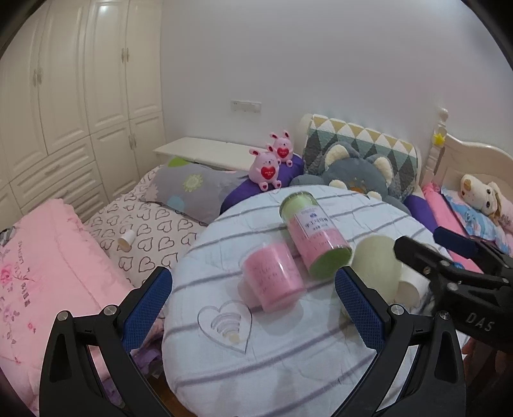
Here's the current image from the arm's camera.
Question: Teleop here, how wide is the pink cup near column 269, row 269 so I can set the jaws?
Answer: 2.3 inches

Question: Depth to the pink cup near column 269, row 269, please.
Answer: 8.3 inches

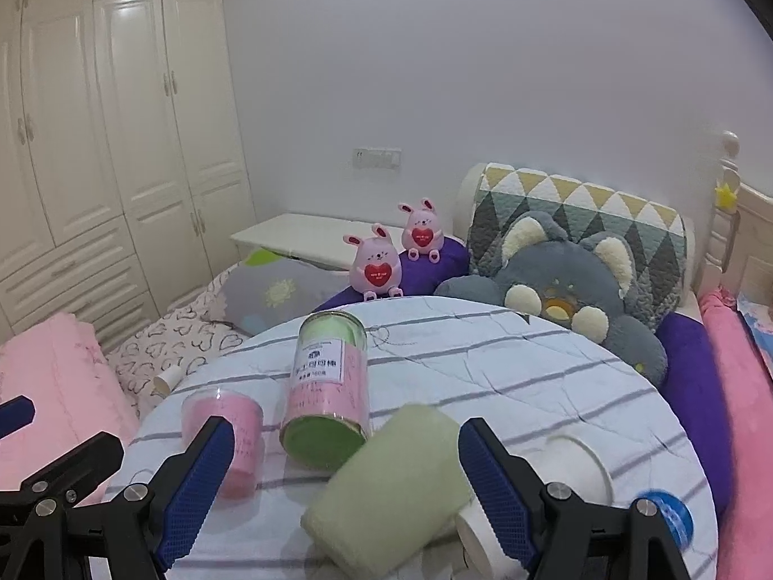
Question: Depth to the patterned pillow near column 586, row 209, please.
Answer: 28.9 inches

